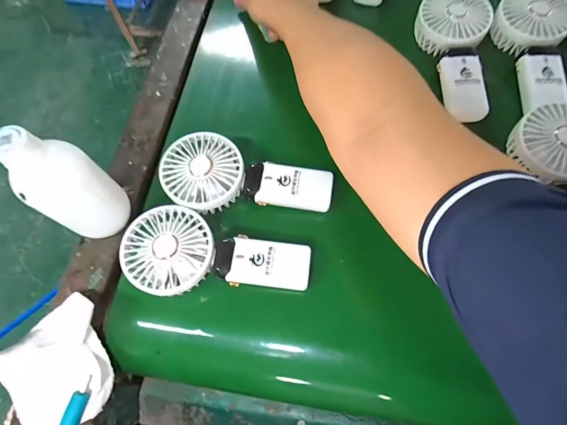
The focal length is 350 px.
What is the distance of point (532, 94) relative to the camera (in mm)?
398

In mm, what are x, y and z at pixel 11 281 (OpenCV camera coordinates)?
(-907, 231, 1156)

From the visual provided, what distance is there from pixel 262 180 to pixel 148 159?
15.7 cm

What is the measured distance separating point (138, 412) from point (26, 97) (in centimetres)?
157.3

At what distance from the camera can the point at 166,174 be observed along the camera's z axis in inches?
14.50

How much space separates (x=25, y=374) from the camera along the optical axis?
31.0cm

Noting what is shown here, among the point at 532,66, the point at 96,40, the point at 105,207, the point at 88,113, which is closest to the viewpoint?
the point at 105,207

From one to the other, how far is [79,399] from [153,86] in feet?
1.236

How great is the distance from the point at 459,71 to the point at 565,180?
0.169m

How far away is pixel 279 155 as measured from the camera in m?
0.416

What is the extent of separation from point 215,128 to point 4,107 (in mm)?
1534

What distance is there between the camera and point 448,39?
0.422m

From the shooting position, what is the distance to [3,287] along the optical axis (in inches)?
45.26

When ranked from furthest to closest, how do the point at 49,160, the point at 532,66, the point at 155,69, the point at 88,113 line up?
the point at 88,113, the point at 155,69, the point at 532,66, the point at 49,160

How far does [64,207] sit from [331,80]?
0.259 meters

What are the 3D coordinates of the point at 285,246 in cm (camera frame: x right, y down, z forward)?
(0.2, 3.5, 34.8)

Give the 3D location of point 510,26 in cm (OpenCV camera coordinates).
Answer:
(27.9, -22.8, 42.4)

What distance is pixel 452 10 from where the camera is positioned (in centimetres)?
42.7

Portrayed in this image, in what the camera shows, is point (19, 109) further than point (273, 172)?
Yes

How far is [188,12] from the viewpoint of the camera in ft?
1.712

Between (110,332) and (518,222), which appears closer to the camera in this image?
(518,222)

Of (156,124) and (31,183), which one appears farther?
(156,124)

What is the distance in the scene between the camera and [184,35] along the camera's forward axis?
0.503m
